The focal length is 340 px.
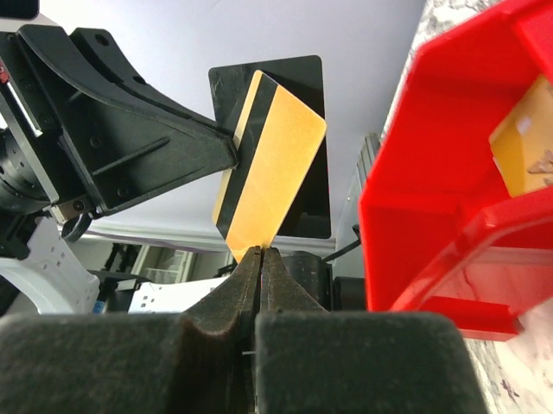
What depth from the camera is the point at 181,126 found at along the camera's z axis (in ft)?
0.540

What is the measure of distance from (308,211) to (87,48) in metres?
0.151

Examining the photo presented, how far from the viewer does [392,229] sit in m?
0.266

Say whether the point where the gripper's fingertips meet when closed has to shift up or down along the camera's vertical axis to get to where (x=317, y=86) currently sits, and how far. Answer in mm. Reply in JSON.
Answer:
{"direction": "up", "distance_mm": 71}

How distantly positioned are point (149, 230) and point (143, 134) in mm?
638

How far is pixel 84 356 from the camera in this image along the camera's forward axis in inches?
1.23

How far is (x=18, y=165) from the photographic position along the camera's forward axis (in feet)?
0.672

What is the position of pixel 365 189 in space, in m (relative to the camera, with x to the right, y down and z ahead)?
(0.069, -0.016, 0.270)

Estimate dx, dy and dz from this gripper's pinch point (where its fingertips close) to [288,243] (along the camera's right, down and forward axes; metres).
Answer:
(0.025, 0.054, 0.583)

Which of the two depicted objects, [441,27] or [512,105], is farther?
[441,27]

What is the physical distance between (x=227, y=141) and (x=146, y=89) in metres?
0.067

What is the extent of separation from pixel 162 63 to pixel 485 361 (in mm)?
519

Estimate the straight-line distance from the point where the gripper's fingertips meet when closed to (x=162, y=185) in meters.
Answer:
0.071

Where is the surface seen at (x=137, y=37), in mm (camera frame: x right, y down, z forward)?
(-197, -240, 468)

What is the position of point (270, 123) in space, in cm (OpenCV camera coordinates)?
(-0.4, -3.7, 14.5)

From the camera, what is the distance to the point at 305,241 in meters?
0.733

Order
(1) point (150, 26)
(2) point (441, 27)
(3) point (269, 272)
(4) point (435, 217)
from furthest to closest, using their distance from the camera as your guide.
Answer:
(1) point (150, 26)
(2) point (441, 27)
(4) point (435, 217)
(3) point (269, 272)

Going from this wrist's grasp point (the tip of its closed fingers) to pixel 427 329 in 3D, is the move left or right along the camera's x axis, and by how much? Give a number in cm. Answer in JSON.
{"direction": "right", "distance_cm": 2.0}

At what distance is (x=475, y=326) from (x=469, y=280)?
0.148 ft

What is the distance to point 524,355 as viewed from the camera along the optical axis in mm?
192

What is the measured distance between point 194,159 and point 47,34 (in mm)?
99

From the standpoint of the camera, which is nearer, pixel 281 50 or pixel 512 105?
pixel 512 105

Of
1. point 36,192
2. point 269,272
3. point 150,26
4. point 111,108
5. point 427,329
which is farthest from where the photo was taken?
point 150,26

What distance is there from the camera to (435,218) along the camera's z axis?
0.899ft

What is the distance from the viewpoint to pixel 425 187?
259mm

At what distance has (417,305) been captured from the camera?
0.166 meters

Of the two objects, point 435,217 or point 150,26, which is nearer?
point 435,217
